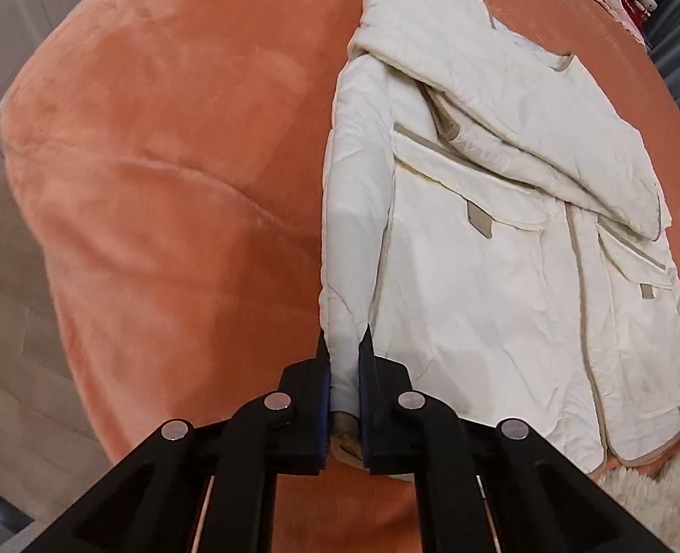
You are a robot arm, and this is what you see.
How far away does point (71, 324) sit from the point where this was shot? 16.2cm
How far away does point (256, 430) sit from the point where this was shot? 6.7cm
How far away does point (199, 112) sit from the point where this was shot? 22.4cm
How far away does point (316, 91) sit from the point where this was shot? 26.3cm
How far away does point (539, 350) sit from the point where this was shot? 20.4cm
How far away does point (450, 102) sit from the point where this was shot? 22.7cm
